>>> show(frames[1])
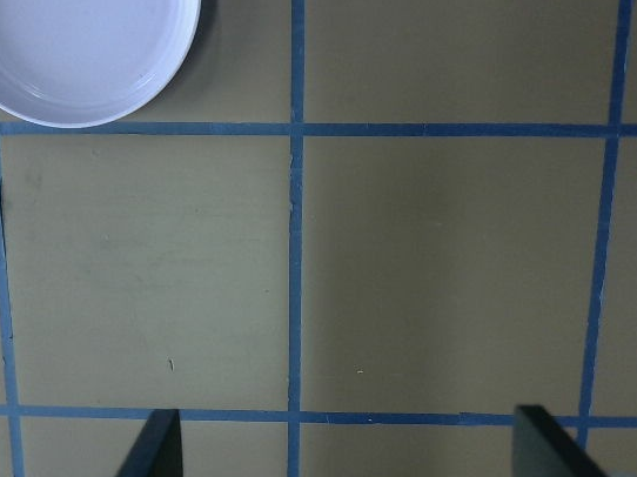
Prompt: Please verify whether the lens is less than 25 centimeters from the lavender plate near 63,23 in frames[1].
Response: No.

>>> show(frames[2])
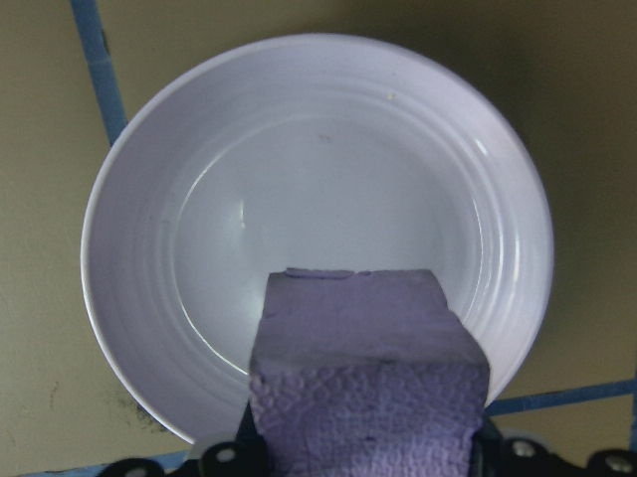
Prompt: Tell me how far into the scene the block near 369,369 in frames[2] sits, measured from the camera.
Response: ~11.1 centimeters.

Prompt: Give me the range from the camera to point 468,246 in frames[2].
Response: ~21.7 centimeters.

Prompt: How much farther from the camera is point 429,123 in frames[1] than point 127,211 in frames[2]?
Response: 22.0 centimeters.

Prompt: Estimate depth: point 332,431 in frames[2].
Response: ~11.6 centimeters.

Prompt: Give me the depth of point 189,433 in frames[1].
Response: ~46.4 centimeters.

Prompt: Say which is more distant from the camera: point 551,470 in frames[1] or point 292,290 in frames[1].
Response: Point 292,290 in frames[1].

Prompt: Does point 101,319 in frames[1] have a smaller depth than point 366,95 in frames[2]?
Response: No.

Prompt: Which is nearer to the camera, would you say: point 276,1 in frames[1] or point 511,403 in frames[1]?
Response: Point 276,1 in frames[1].

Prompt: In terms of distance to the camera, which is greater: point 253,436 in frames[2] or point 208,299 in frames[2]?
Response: Point 208,299 in frames[2].

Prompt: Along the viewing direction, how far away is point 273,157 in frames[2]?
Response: ~20.2 centimeters.

